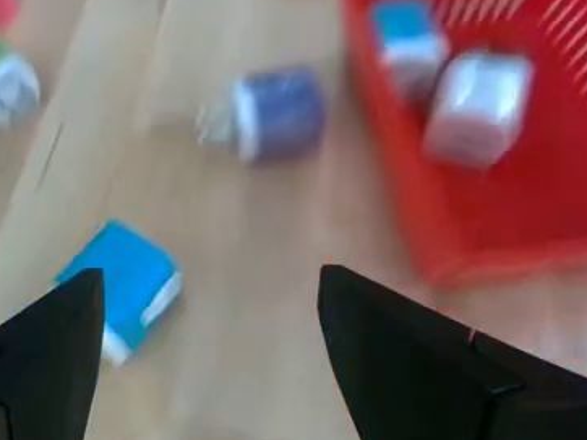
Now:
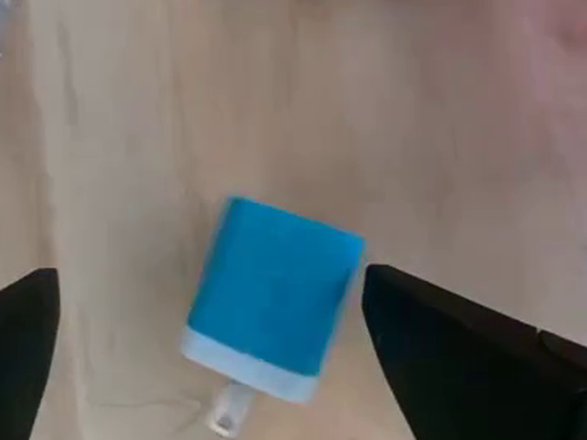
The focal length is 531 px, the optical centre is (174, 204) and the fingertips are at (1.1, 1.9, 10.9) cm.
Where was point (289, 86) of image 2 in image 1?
[176, 200]
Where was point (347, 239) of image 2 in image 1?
[166, 259]
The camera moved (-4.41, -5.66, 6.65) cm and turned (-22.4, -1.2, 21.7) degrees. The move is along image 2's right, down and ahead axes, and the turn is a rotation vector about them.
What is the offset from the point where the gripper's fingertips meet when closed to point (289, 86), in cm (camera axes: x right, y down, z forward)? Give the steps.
Same point in image 1: (176, 200)
Lens distortion: small
Corrected for the turn = (176, 200) rotated by (22.4, 1.2, -21.7) degrees = (144, -17)
Shift in x = 144 − 289 = -145 px
Pixels from centre = 144 − 174 = -30 px
Depth = (focal length × move right − pixels from centre × move ahead) ÷ shift = (531 × (-4.41) − (-30) × 6.65) ÷ (-145) = (-2341.71 − (-199.5)) ÷ (-145) = -2142.21 ÷ (-145) = 14.8 cm
Right of the camera = (x − centre x) × depth ÷ focal length = (289 − 174) × 14.8 ÷ 531 = 3.2 cm
Down from the camera = (y − centre y) × depth ÷ focal length = (86 − 204) × 14.8 ÷ 531 = -3.3 cm
Offset = (right, down, depth) − fingertips = (3.2, -3.3, 14.8) − (1.1, 1.9, 10.9) = (2.1, -5.2, 3.9) cm
If I closed now, would that point be between the fingertips? no
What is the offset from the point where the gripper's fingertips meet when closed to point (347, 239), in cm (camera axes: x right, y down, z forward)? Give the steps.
Same point in image 1: (166, 259)
Lens distortion: small
Corrected for the turn = (166, 259) rotated by (22.4, 1.2, -21.7) degrees = (158, 49)
Shift in y = 49 − 239 = -190 px
Pixels from centre = 49 − 204 = -155 px
Depth = (focal length × move down − pixels from centre × move ahead) ÷ shift = (531 × (-5.66) − (-155) × 6.65) ÷ (-190) = (-3005.46 − (-1030.75)) ÷ (-190) = -1974.71 ÷ (-190) = 10.4 cm
Right of the camera = (x − centre x) × depth ÷ focal length = (347 − 174) × 10.4 ÷ 531 = 3.4 cm
Down from the camera = (y − centre y) × depth ÷ focal length = (239 − 204) × 10.4 ÷ 531 = 0.7 cm
Offset = (right, down, depth) − fingertips = (3.4, 0.7, 10.4) − (1.1, 1.9, 10.9) = (2.3, -1.2, -0.5) cm
If I closed now, would that point be between the fingertips? maybe
